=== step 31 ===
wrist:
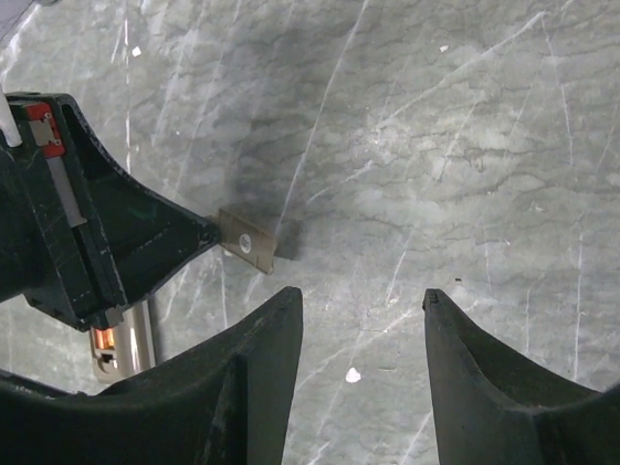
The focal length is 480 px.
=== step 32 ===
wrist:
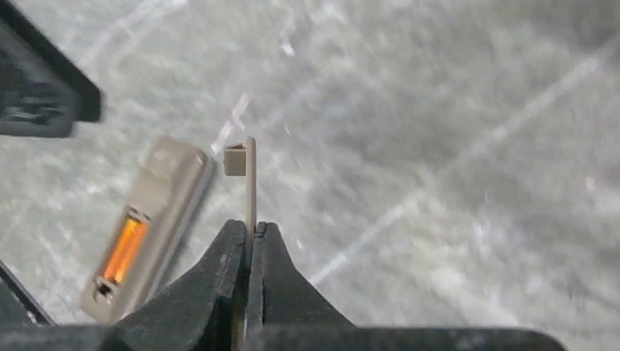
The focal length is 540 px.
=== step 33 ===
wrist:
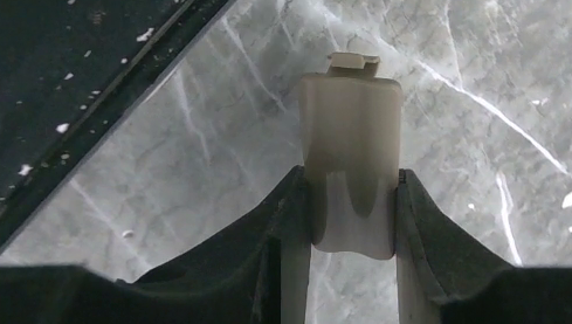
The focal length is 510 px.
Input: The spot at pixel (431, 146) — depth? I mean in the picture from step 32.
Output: ~31.1 cm.
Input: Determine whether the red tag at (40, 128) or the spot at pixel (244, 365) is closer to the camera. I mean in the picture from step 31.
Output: The spot at pixel (244, 365).
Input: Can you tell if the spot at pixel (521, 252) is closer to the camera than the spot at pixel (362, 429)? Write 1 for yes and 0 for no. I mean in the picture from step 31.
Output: 1
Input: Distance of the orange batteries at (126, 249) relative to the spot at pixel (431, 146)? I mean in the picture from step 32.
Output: ~20.5 cm.
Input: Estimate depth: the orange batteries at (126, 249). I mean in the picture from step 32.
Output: ~35.0 cm.
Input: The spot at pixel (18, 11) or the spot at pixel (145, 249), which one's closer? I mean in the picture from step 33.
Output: The spot at pixel (18, 11).
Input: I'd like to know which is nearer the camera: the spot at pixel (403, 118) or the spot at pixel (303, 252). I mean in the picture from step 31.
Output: The spot at pixel (403, 118).
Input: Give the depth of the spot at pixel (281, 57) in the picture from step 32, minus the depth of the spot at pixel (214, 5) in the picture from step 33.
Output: 23.1 cm.
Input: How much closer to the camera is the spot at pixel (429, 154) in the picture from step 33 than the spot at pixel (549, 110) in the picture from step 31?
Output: 3.9 cm.
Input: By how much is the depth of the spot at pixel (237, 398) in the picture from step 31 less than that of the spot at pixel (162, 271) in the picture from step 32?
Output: 26.6 cm.
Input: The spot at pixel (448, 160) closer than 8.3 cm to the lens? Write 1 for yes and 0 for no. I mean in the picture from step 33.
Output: 0
